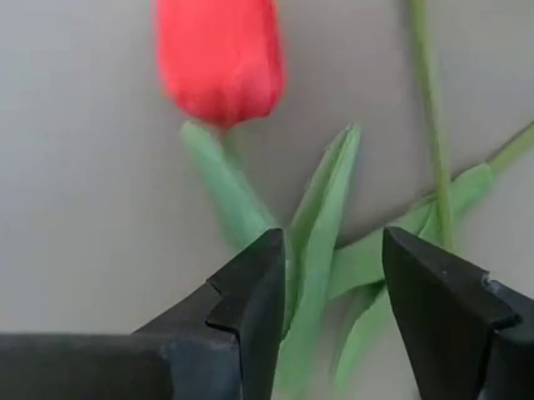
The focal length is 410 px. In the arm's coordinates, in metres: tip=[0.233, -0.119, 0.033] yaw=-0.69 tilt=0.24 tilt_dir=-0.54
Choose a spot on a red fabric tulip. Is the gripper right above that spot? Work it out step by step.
Red fabric tulip: at (219, 54)
Spot straight below the gripper: (305, 214)
Gap right in the picture ~ -0.026 m
Gap up in the picture ~ 0.051 m
Picture right, in the arm's axes = (cos(yaw), sin(yaw)) = (cos(-0.69), sin(-0.69)) = (0.771, -0.637)
Picture up, in the arm's axes = (-sin(yaw), cos(yaw)) = (0.637, 0.771)
Move = gap right * picture right + gap up * picture up = -0.026 * (0.771, -0.637) + 0.051 * (0.637, 0.771) = (0.012, 0.056) m
Goal = tip + move = (0.233, -0.119) + (0.012, 0.056) = (0.245, -0.063) m
Distance to move = sqrt(0.012**2 + 0.056**2) = 0.057 m
Lined up (within 0.02 m)? 0.057 >= 0.02, so no
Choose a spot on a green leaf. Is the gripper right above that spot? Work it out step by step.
Green leaf: at (313, 231)
Spot straight below the gripper: (305, 214)
Gap right in the picture ~ 0.001 m
Gap up in the picture ~ -0.004 m
Picture right, in the arm's axes = (cos(yaw), sin(yaw)) = (cos(-0.69), sin(-0.69)) = (0.771, -0.637)
Picture up, in the arm's axes = (-sin(yaw), cos(yaw)) = (0.637, 0.771)
Move = gap right * picture right + gap up * picture up = 0.001 * (0.771, -0.637) + (-0.004) * (0.637, 0.771) = (-0.002, -0.004) m
Goal = tip + move = (0.233, -0.119) + (-0.002, -0.004) = (0.231, -0.123) m
Distance to move = sqrt((-0.002)**2 + (-0.004)**2) = 0.004 m
Lined up (within 0.02 m)? 0.004 < 0.02, so yes
